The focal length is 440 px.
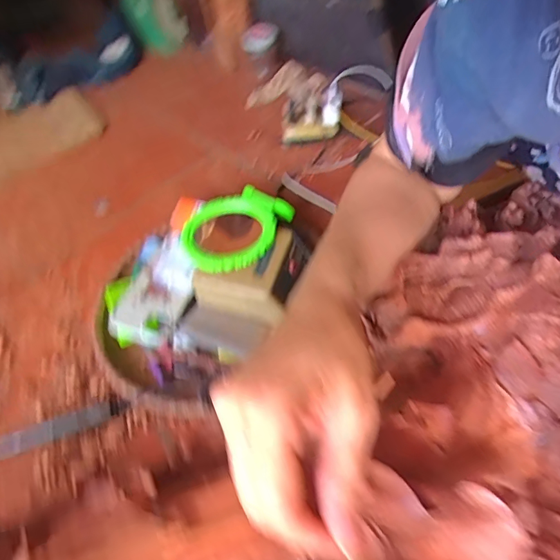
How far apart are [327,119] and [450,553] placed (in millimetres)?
711

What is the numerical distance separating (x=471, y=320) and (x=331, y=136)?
592mm

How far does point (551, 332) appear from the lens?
28.7 cm

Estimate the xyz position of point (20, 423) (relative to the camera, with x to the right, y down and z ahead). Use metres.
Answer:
(-0.316, 0.175, 0.532)

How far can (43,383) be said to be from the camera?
580mm

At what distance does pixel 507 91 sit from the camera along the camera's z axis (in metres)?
0.240

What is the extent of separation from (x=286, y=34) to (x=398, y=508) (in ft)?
3.016

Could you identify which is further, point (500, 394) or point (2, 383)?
point (2, 383)

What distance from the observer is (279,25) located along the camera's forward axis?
888 mm

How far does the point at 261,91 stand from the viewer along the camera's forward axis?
2.910 ft

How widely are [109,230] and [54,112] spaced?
0.883 feet

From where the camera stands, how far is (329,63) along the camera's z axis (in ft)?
3.036

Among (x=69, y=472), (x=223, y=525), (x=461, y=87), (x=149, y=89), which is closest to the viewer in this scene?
(x=223, y=525)

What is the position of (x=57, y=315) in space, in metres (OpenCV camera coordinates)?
(-0.318, 0.051, 0.623)

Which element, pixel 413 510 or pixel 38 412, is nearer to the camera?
pixel 413 510

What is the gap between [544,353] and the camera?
28.5 centimetres

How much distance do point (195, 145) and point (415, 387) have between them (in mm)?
754

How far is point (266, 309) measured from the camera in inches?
21.15

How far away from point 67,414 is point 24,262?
35.6 cm

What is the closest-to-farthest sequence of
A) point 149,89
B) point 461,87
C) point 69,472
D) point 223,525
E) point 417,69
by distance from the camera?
1. point 223,525
2. point 461,87
3. point 417,69
4. point 69,472
5. point 149,89

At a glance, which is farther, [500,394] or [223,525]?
[500,394]

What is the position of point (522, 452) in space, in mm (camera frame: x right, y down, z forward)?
(159, 113, 285)

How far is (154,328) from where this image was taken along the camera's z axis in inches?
21.58
